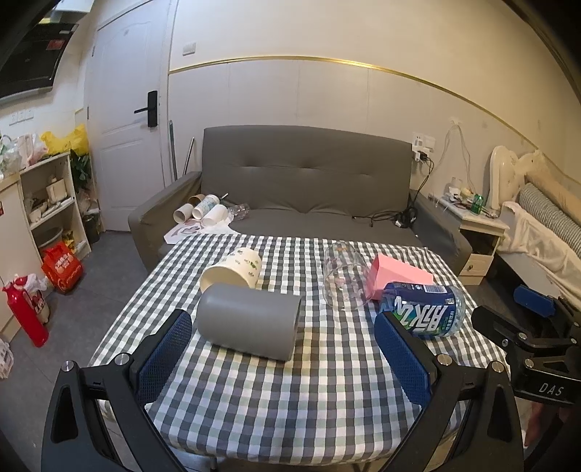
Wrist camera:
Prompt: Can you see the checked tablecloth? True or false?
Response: true

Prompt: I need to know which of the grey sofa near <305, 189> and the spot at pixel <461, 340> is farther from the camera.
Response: the grey sofa near <305, 189>

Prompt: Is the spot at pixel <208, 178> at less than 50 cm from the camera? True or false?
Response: false

